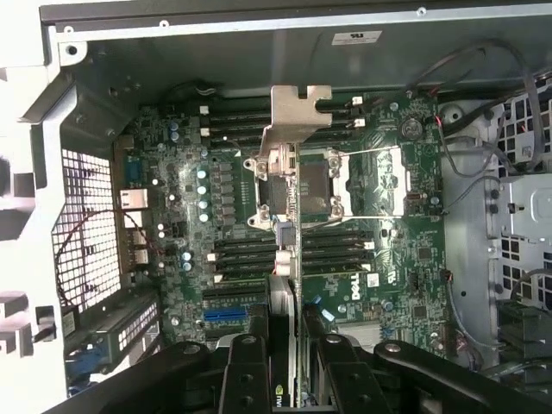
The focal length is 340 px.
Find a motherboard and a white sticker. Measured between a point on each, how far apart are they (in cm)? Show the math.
Motherboard: at (211, 216), depth ~ 33.0 cm
White sticker: at (355, 38), depth ~ 22.3 cm
Difference across the image ~ 16.5 cm
Depth difference = 33.0 - 22.3 = 10.7 cm
Total distance = sqrt(difference across the image**2 + depth difference**2) = sqrt(16.5**2 + 10.7**2) = 19.7 cm
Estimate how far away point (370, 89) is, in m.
0.33
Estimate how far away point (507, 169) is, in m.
0.32
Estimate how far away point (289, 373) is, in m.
0.14
